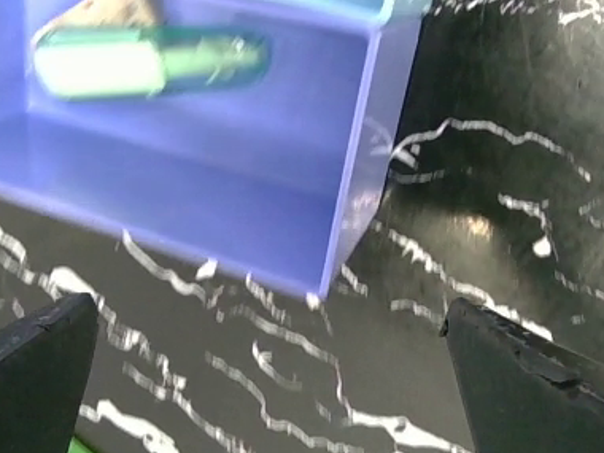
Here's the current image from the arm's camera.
Operator: What's the spatial distance between pixel (431, 264) and pixel (340, 142) (cm)? Round it. Leave out the unit.
Robot: 6
Operator: Give the depth of pixel (340, 142) relative to the camera. Answer in cm. Round it. Leave out the unit.
Robot: 23
Operator: depth from camera for pixel (439, 199)
Answer in cm. Round it. Leave out the unit.
Robot: 23
